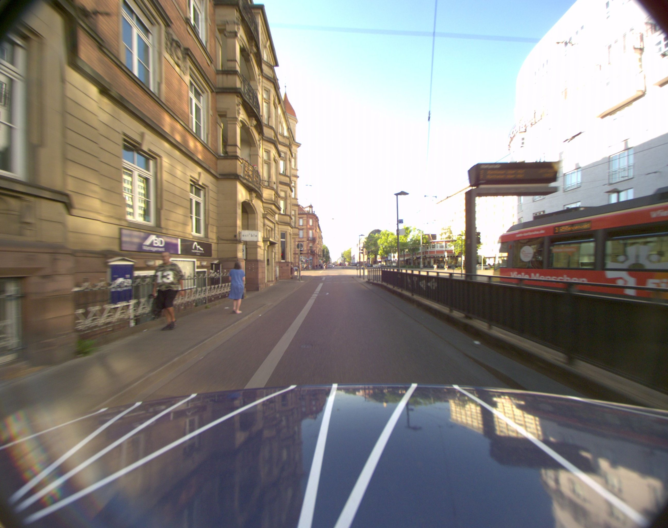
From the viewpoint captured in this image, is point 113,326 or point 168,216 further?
point 168,216

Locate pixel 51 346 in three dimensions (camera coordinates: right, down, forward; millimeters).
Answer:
(-4205, 1183, 3471)

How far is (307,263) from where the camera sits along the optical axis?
69599mm

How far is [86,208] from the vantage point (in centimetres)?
494

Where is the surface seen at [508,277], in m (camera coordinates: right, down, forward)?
(8.15, 0.51, 11.05)

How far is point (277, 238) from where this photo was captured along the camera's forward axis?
22039 millimetres

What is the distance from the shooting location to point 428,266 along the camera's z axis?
232 feet

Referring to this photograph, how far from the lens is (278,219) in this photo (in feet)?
74.1

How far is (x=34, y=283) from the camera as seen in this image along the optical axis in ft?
10.9

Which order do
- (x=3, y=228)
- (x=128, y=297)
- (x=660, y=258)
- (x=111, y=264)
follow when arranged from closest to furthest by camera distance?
(x=3, y=228) < (x=111, y=264) < (x=128, y=297) < (x=660, y=258)

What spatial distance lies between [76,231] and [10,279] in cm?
216

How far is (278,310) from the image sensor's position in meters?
8.86

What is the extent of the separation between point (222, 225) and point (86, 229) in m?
5.79

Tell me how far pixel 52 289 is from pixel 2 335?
29.0 inches

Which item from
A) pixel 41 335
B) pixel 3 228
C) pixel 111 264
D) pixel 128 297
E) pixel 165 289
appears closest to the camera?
pixel 3 228

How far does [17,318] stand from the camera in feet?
10.6

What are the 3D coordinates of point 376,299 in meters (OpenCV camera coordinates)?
(1.79, 1.45, 10.26)

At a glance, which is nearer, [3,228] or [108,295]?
[3,228]

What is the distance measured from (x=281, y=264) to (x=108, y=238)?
56.3 ft

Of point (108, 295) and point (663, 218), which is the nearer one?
point (108, 295)

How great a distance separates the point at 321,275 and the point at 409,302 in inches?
947

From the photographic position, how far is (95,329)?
14.0ft

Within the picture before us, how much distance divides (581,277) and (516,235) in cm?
332
